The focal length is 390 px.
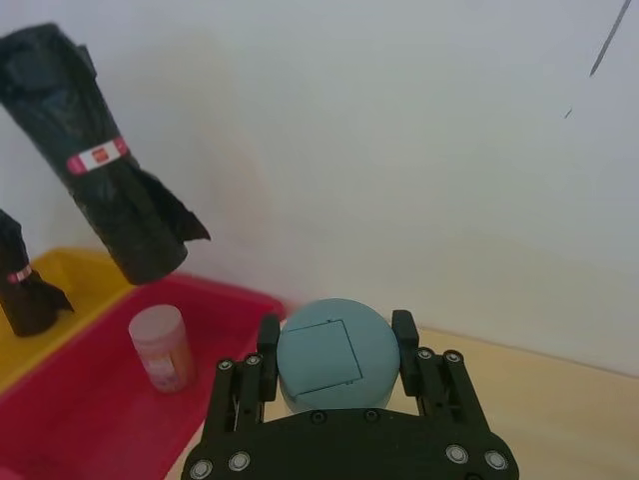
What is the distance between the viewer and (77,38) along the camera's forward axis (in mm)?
379

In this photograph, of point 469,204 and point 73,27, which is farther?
point 73,27

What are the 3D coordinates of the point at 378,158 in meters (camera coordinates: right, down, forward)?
(0.050, -0.066, 0.318)

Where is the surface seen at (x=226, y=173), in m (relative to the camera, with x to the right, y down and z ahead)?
(-0.090, -0.066, 0.387)

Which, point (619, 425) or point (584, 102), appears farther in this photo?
point (619, 425)

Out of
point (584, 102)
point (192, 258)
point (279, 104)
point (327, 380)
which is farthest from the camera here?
point (192, 258)

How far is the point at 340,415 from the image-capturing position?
4.23 inches

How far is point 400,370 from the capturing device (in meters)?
0.146

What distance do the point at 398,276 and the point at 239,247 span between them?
0.175 meters

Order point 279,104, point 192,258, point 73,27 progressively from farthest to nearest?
point 192,258 > point 73,27 > point 279,104

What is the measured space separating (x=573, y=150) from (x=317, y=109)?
0.187 meters

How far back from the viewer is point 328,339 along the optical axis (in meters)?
0.148

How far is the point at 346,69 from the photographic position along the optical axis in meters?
0.292

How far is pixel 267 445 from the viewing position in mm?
101

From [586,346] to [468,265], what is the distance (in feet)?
0.386

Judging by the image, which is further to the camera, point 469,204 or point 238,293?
point 238,293

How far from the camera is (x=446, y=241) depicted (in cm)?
33.0

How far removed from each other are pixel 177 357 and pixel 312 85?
28.5cm

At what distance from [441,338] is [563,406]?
106 mm

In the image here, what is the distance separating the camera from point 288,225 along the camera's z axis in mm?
389

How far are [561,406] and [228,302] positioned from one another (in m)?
0.331

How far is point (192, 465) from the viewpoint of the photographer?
3.81 inches

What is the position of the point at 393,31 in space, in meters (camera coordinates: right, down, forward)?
(0.052, -0.141, 0.264)
